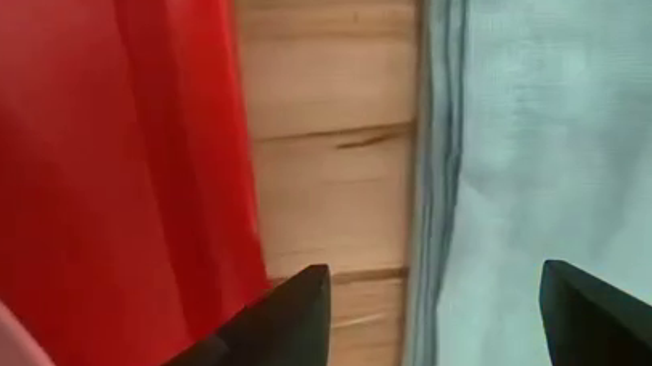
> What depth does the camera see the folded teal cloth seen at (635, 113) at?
11.3 centimetres
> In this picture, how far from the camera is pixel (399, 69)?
10.5 centimetres
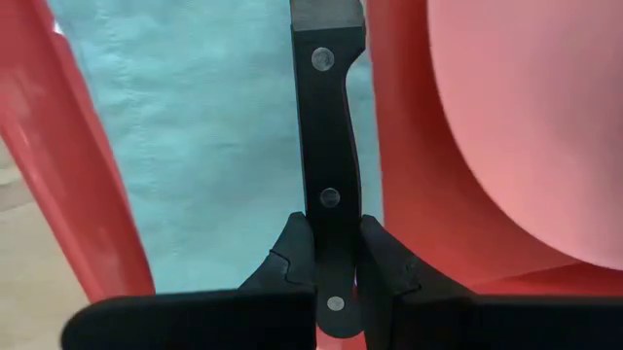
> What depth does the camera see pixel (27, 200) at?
15.6 centimetres
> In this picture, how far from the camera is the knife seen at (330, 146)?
9.5 centimetres
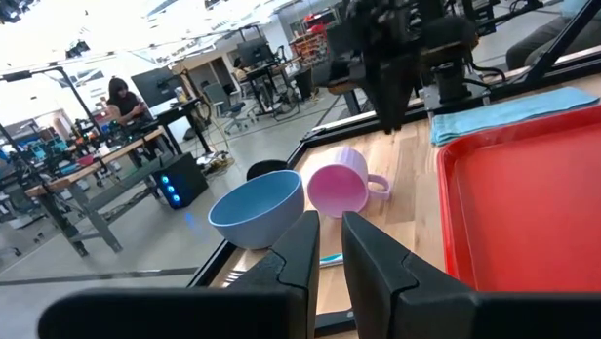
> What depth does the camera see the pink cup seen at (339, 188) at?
44.7 centimetres
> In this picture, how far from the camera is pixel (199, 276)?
44.0 centimetres
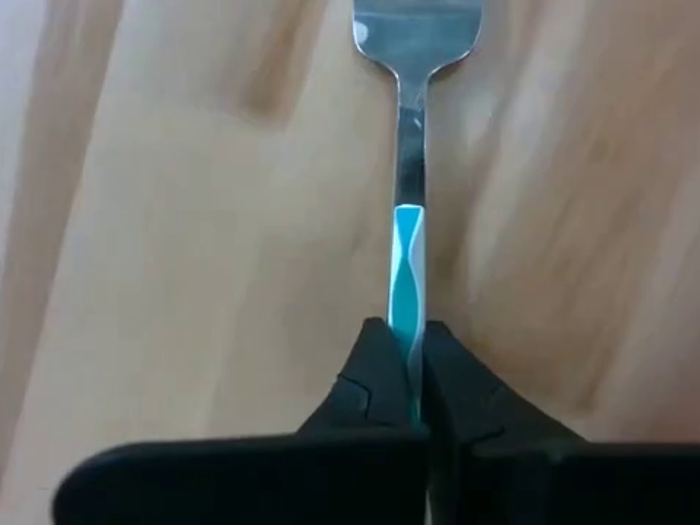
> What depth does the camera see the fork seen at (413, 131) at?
10.5 centimetres
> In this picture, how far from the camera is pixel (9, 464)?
12.4 centimetres
